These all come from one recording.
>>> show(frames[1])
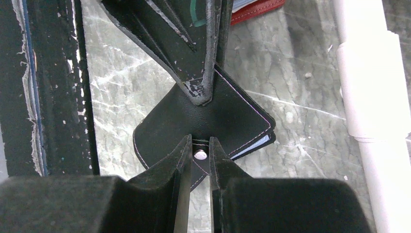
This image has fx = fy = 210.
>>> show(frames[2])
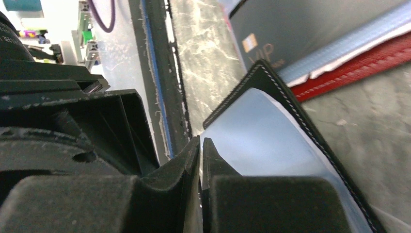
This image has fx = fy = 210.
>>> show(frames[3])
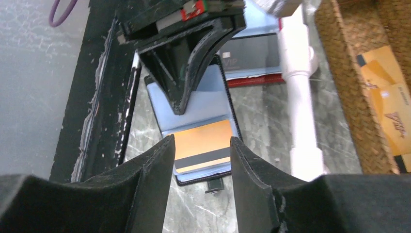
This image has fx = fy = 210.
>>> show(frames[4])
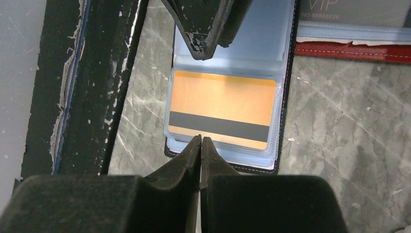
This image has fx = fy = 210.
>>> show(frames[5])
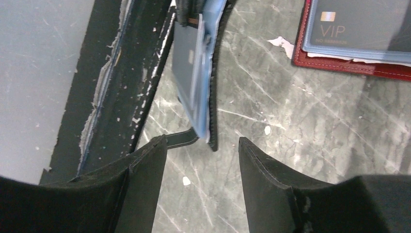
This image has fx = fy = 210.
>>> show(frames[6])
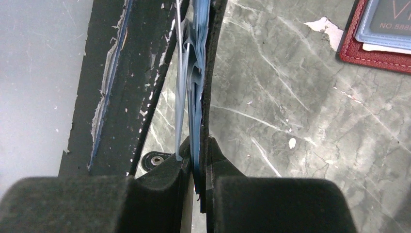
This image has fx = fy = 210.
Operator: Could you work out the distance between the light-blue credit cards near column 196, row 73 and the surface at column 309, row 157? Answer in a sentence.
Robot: distance from the light-blue credit cards near column 196, row 73 to the surface at column 309, row 157 is roughly 122 mm
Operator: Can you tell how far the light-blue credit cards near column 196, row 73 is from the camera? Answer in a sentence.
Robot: Along the camera's viewing axis, the light-blue credit cards near column 196, row 73 are 85 mm out.
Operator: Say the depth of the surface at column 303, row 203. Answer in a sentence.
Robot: The surface at column 303, row 203 is at a depth of 31 mm.
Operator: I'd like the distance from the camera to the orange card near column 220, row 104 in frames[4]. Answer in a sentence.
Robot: The estimated depth of the orange card near column 220, row 104 in frames[4] from the camera is 172 mm.
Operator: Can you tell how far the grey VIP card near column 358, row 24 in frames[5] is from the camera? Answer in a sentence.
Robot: Seen from the camera, the grey VIP card near column 358, row 24 in frames[5] lies at a depth of 179 mm.
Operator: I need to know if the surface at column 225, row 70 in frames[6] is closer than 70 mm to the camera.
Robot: No
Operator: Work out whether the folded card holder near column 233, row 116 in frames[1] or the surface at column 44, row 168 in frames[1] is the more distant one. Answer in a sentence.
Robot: Between the folded card holder near column 233, row 116 in frames[1] and the surface at column 44, row 168 in frames[1], the greater distance from the camera belongs to the surface at column 44, row 168 in frames[1].
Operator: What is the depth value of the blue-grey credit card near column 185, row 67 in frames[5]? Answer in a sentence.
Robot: The blue-grey credit card near column 185, row 67 in frames[5] appears at a camera distance of 149 mm.
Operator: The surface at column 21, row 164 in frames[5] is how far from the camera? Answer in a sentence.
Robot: The depth of the surface at column 21, row 164 in frames[5] is 313 mm.
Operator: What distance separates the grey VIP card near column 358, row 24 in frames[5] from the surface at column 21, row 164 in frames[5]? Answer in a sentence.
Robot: In the real scene, the grey VIP card near column 358, row 24 in frames[5] and the surface at column 21, row 164 in frames[5] are separated by 458 mm, point to point.
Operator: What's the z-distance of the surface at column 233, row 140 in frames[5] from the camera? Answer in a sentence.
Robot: Seen from the camera, the surface at column 233, row 140 in frames[5] lies at a depth of 222 mm.
